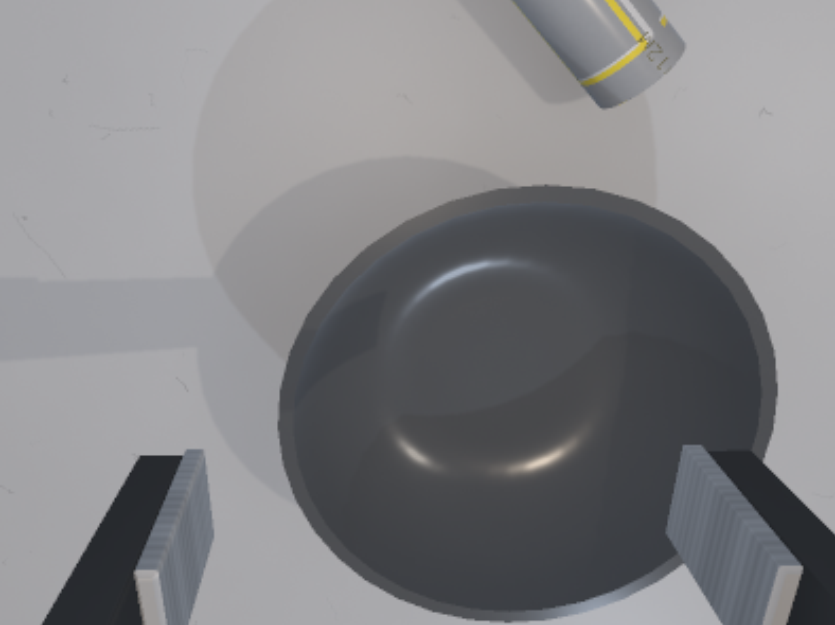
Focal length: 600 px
1. Which way is the bowl at (520, 399), left or right of the gripper jaws? Reply in plain English.
Hmm, right.
2. Is pixel (554, 293) found on the right side of the jaws from the camera's view? (yes/no)
yes
3. fingertips to the bowl at (520, 399), forward component along the gripper's pointing direction only (metres)? Reply in plain English.
Around 0.057 metres forward.
4. Would pixel (554, 293) remain out ahead of the end effector after it moves 0.1 metres forward? (yes/no)
no
